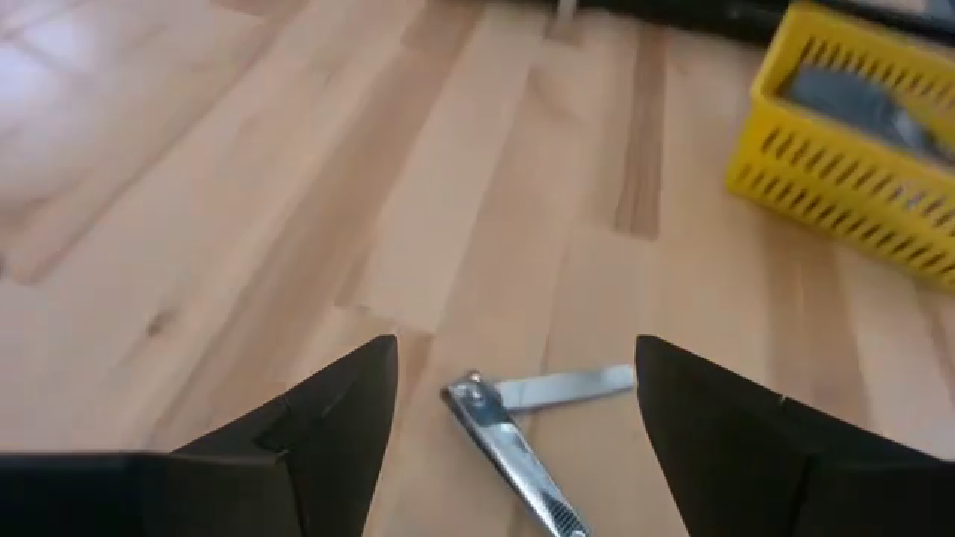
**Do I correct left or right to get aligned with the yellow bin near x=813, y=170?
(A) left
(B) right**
(B)

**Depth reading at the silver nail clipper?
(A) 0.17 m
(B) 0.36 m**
(A)

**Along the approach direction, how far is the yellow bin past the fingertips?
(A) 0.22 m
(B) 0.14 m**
(B)

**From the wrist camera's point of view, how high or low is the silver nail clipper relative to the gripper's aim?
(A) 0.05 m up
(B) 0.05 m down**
(B)

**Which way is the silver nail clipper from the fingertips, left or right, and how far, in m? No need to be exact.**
0.01 m to the left.

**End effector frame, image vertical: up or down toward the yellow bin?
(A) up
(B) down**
(A)

